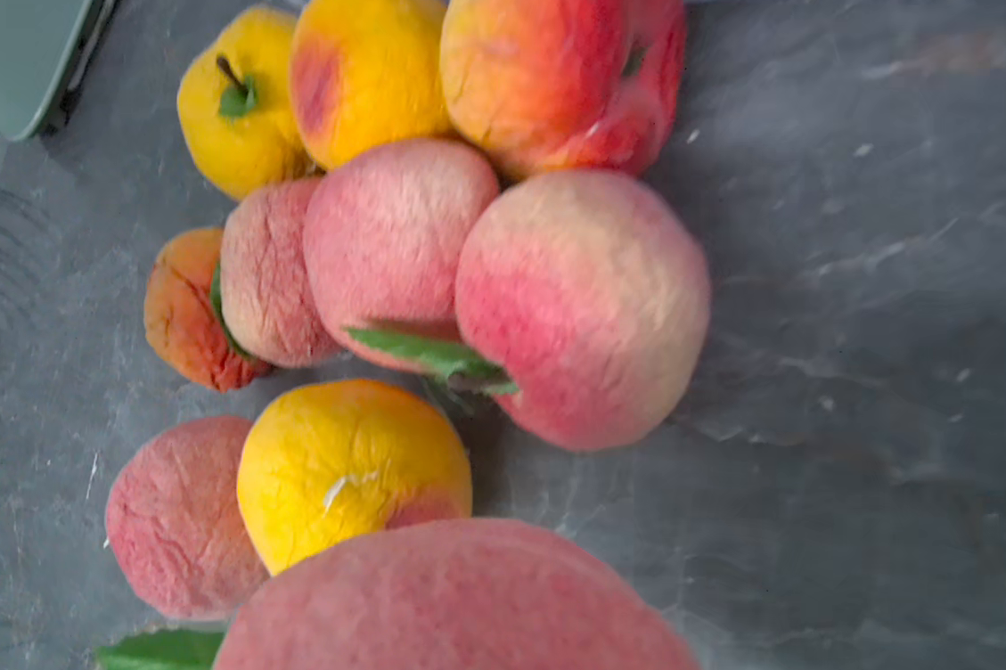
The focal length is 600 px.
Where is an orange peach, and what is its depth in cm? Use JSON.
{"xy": [560, 49], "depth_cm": 15.1}
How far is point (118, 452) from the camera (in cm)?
35.1
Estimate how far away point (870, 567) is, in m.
0.146
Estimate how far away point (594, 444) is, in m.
0.154
